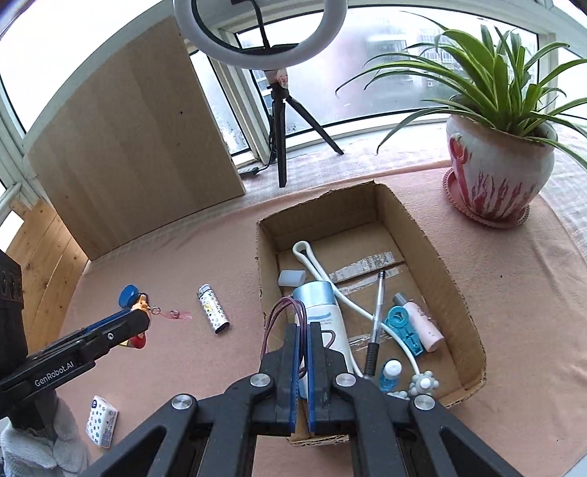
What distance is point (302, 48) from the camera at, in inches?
The camera is 11.8 in from point (302, 48).
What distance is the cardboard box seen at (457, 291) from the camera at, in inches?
The camera is 7.1 in from the cardboard box seen at (457, 291).
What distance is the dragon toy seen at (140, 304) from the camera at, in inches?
The camera is 7.0 in from the dragon toy seen at (140, 304).
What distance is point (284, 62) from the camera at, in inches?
The camera is 12.7 in from point (284, 62).
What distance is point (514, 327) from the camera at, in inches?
The camera is 7.2 in from point (514, 327).
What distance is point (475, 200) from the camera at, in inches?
The camera is 10.7 in from point (475, 200).
